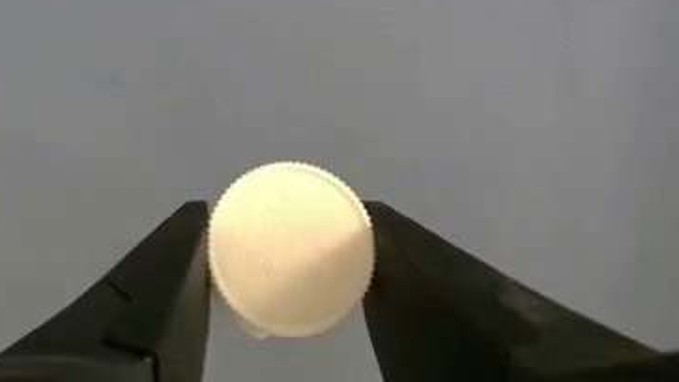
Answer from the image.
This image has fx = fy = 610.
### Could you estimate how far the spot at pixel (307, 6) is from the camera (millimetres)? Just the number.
165

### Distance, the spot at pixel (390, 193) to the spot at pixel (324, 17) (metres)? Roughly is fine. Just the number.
0.05

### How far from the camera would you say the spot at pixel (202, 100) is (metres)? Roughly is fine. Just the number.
0.16

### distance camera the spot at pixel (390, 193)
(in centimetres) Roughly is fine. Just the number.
16

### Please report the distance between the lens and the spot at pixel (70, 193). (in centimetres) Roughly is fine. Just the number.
15

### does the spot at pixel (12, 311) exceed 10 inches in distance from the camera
no

